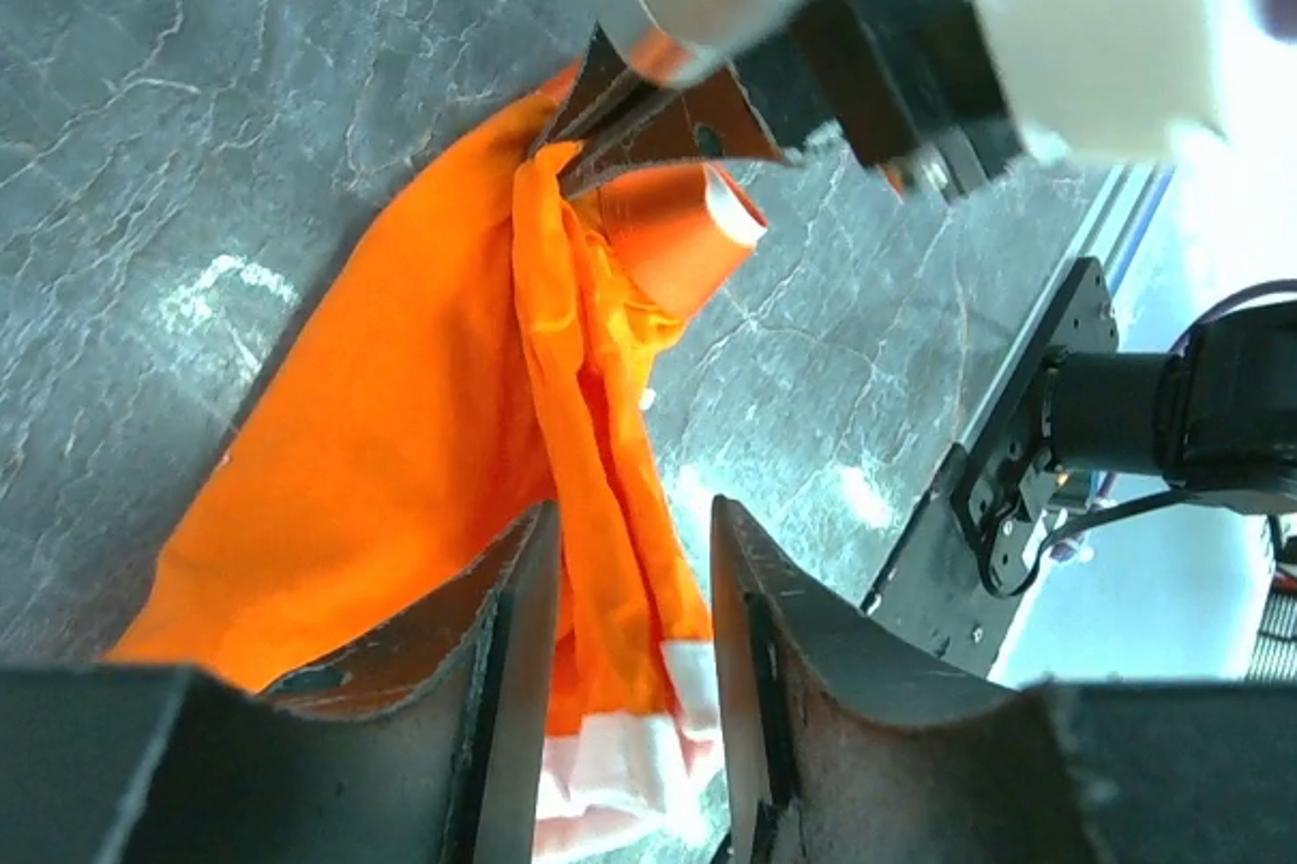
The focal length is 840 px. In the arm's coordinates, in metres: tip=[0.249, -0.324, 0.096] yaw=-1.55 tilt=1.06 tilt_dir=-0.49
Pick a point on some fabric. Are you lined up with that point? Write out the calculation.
Fabric: at (461, 386)
Going straight down, the gripper lands at: (464, 495)
Gap right in the picture ≈ 0.002 m
Gap up in the picture ≈ 0.025 m
Picture right, in the arm's axes = (cos(yaw), sin(yaw)) = (cos(-1.55), sin(-1.55)) = (0.021, -1.000)
Picture up, in the arm's axes = (-sin(yaw), cos(yaw)) = (1.000, 0.021)
Move = gap right × picture right + gap up × picture up = 0.002 × (0.021, -1.000) + 0.025 × (1.000, 0.021) = (0.025, -0.001) m
Target = tip + move = (0.249, -0.324) + (0.025, -0.001) = (0.274, -0.325) m
Length of the move = √(0.025² + (-0.001)²) = 0.025 m
Lined up (within 0.02 m)? 0.025 ≥ 0.02, so no
